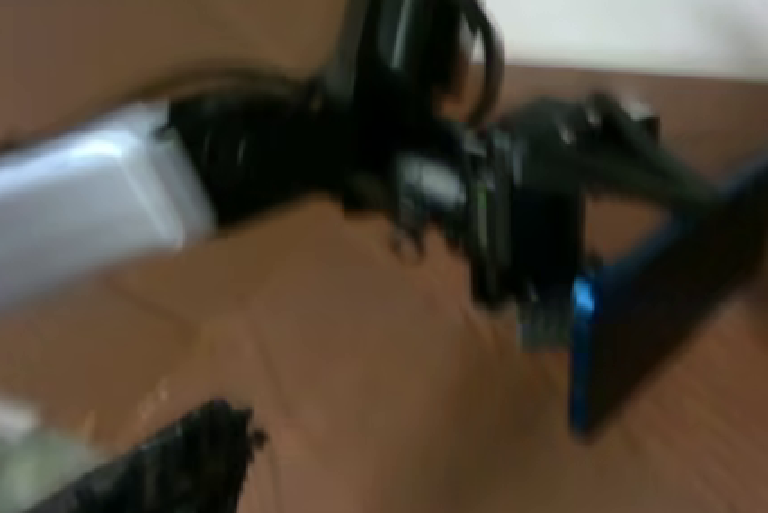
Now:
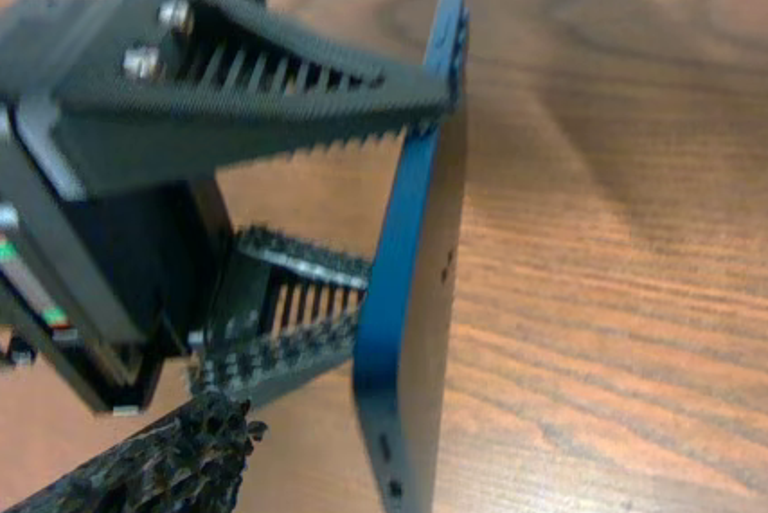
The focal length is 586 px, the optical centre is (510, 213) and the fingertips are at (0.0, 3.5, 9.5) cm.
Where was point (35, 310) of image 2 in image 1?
[478, 235]
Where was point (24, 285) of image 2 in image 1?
[481, 220]
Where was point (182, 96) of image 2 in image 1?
[579, 156]
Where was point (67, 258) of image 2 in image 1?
[501, 215]
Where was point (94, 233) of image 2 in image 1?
[516, 209]
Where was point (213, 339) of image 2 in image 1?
[541, 302]
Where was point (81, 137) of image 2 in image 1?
[531, 160]
